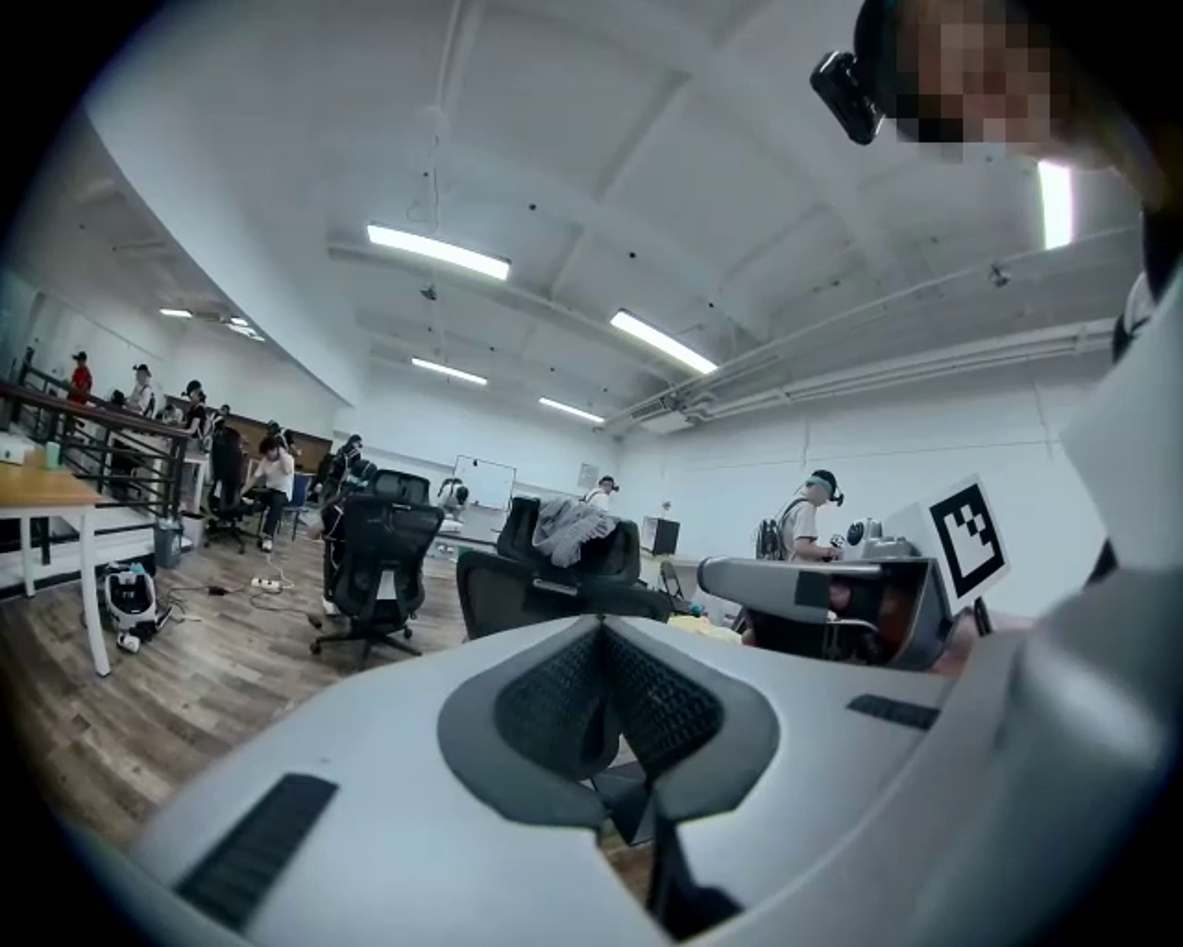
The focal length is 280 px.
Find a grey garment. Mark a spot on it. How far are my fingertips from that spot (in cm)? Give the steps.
Where the fingertips would meet: pixel (614, 603), depth: about 11.0 cm
Grey garment: pixel (568, 524), depth: about 49.3 cm
Forward = object depth - fingertip depth = 49.3 - 11.0 = 38.3 cm
Right of the fingertips: about -5.7 cm
Down from the fingertips: about 3.4 cm
Straight-line distance = sqrt(forward^2 + right^2 + down^2) = sqrt(38.3^2 + (-5.7)^2 + 3.4^2) = 38.9 cm
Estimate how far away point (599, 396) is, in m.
5.28
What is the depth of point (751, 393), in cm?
339.0
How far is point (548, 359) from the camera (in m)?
4.47
